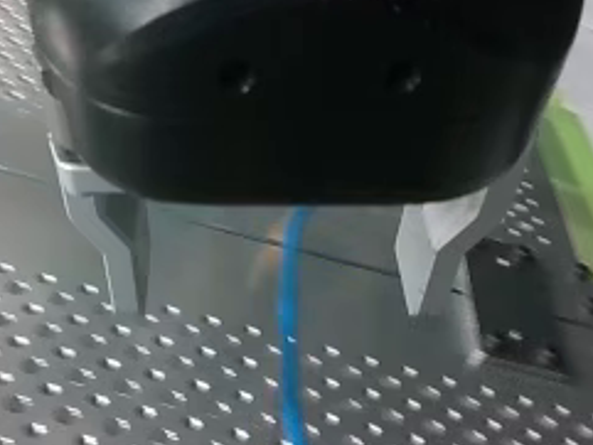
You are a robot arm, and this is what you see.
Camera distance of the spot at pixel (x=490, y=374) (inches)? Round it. approximately 15 inches
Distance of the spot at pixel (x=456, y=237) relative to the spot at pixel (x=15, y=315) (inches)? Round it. approximately 9 inches
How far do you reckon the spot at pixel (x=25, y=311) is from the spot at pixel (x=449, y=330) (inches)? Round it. approximately 8 inches
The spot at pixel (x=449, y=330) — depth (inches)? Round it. approximately 16 inches
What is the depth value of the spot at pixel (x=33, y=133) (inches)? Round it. approximately 16 inches
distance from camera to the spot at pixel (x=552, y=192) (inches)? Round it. approximately 21 inches
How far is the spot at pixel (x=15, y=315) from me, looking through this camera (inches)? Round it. approximately 12 inches
